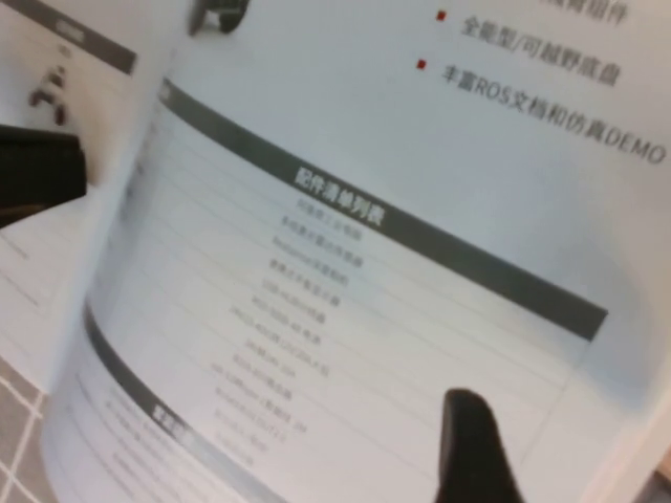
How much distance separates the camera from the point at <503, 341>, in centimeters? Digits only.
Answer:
15.5
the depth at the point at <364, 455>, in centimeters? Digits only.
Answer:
17.1
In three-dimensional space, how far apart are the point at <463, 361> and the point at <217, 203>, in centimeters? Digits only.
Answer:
8.1
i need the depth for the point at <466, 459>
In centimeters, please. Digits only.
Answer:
9.0
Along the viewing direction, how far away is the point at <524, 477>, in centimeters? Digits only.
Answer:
15.7
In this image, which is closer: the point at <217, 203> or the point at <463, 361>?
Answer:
point at <463, 361>
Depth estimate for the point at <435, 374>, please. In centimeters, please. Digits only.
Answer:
16.2
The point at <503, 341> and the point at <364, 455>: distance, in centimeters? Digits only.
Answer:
4.9
